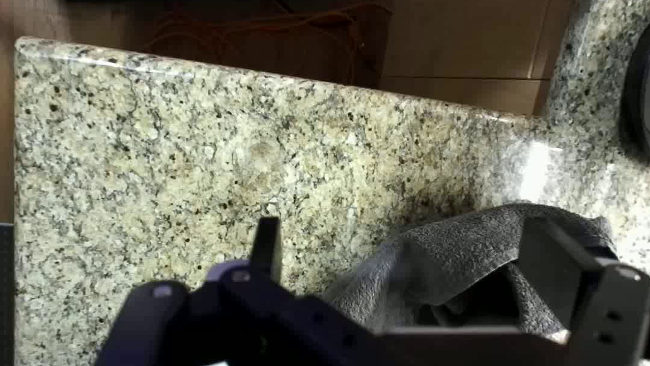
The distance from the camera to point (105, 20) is 115.1 centimetres.
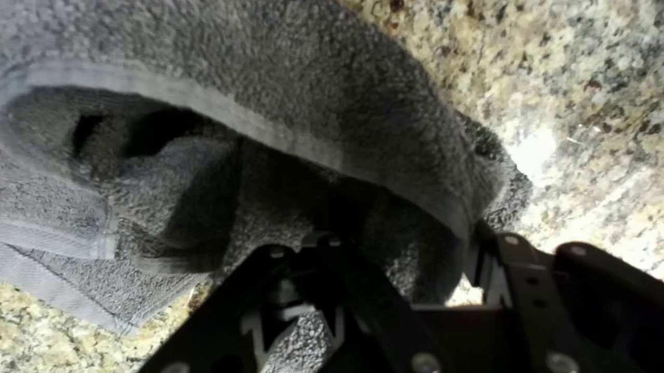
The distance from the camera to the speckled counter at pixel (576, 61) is 19.2 centimetres.
